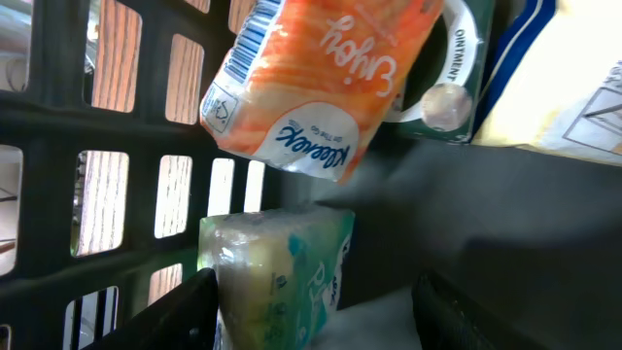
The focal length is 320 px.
Using the camera on my hand, how far up or down is the pale green wet wipes packet from where I point? I need it in metres. Answer in JSON. Use signs: + is down. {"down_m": -0.013}
State the lateral offset of the pale green wet wipes packet with respect to the gripper tips. I need it in metres. Answer in JSON. Count left as positive. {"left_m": 0.010}
